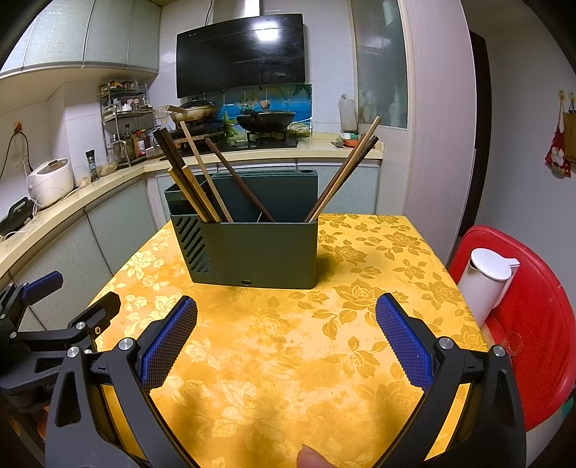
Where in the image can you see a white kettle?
(486,284)

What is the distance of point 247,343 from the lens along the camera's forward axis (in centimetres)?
25.0

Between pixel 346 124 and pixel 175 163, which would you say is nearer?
pixel 175 163

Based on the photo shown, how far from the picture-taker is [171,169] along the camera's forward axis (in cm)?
21.9

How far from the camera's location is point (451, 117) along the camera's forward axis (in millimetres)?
540

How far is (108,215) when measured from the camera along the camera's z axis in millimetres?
742

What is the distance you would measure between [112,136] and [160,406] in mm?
1511

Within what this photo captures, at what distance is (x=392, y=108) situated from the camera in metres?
0.733

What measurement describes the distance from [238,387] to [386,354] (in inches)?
6.94

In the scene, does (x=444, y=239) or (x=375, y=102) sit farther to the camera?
(x=375, y=102)

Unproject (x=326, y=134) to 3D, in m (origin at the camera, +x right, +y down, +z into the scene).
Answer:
(0.272, -0.692, 1.373)

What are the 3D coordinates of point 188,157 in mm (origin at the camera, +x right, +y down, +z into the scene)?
(-487, -394, 984)

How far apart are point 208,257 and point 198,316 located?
0.091m

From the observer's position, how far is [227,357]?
0.231 m

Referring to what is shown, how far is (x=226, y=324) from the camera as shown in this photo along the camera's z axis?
0.277 meters

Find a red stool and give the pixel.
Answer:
[533, 317]

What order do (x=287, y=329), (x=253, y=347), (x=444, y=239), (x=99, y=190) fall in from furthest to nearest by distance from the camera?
(x=444, y=239) > (x=99, y=190) > (x=287, y=329) > (x=253, y=347)

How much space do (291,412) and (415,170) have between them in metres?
0.780

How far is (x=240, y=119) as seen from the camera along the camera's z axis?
103.7 centimetres
